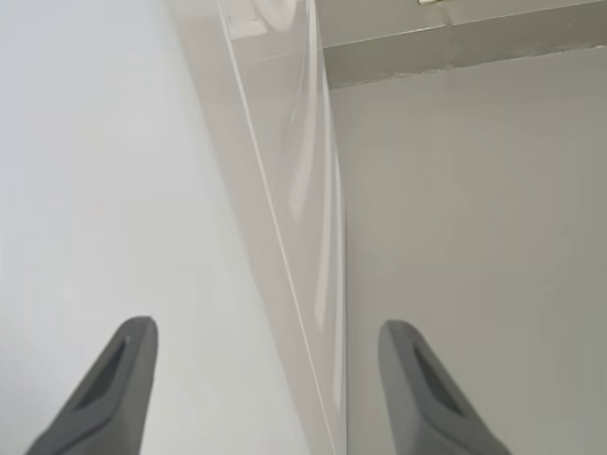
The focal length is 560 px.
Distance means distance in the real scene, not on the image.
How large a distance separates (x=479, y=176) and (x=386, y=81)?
0.287 meters

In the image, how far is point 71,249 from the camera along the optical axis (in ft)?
0.616

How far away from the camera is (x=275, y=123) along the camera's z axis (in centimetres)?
25.6

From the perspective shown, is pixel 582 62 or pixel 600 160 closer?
pixel 600 160

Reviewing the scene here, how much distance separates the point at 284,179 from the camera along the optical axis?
10.52 inches

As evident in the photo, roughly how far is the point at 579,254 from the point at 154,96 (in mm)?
540

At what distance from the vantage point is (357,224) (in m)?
0.678

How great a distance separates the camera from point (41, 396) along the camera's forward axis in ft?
0.834

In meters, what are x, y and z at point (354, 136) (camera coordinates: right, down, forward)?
(0.072, -0.130, 0.832)

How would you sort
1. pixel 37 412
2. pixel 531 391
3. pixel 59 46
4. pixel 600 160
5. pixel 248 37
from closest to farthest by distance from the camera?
1. pixel 59 46
2. pixel 248 37
3. pixel 37 412
4. pixel 531 391
5. pixel 600 160

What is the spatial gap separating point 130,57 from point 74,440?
0.330 ft

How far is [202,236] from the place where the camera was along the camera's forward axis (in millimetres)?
181

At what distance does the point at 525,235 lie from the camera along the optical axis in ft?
2.024

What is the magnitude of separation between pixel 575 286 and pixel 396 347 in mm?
521

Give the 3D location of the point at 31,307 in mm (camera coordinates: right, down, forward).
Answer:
(-107, 32, 210)

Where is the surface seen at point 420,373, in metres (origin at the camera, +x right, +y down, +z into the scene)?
(0.018, 0.023, 0.089)

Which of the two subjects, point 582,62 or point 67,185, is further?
point 582,62

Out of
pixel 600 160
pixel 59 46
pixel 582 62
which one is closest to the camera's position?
pixel 59 46

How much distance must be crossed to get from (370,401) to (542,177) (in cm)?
36.2

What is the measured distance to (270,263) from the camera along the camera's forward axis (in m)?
0.221

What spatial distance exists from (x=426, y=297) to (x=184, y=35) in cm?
47.2

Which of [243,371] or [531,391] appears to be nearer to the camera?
[243,371]

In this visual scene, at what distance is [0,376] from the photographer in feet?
0.805
